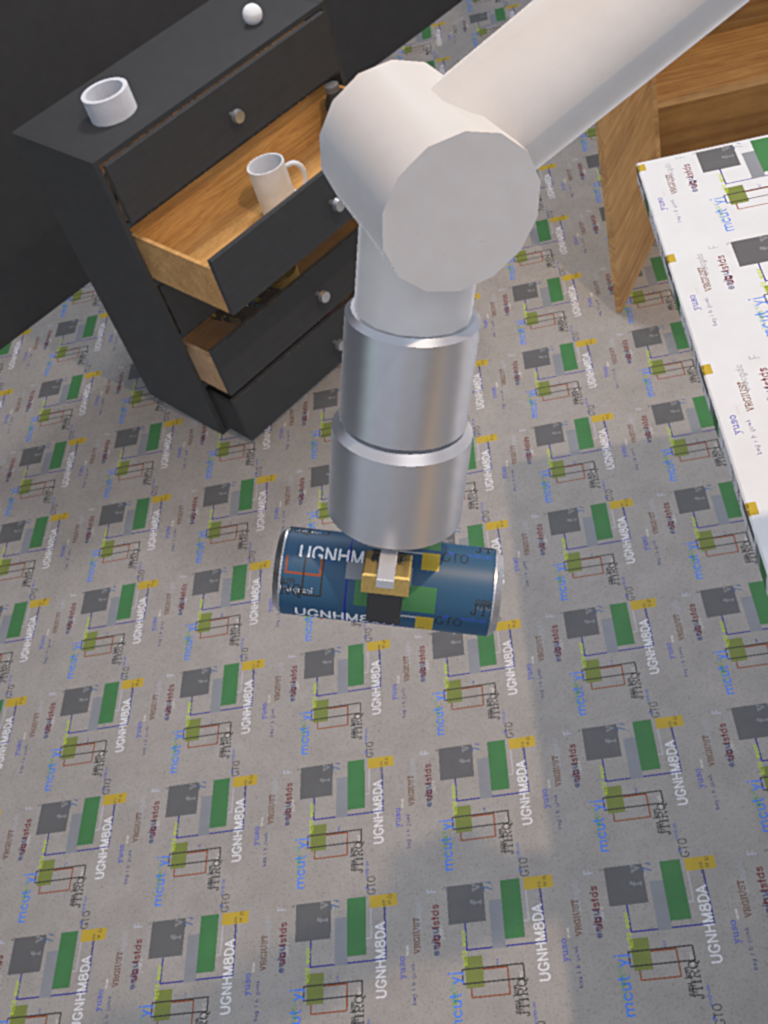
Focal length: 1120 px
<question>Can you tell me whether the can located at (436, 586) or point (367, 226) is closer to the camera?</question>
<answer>Point (367, 226).</answer>
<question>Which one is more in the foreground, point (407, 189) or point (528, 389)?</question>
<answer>Point (407, 189).</answer>
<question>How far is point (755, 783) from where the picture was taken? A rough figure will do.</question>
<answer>173cm.</answer>
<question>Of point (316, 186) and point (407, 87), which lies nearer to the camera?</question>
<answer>Point (407, 87).</answer>
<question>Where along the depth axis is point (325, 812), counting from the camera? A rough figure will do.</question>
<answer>187cm.</answer>
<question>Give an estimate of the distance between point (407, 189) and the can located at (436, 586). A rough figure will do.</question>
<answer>25cm.</answer>
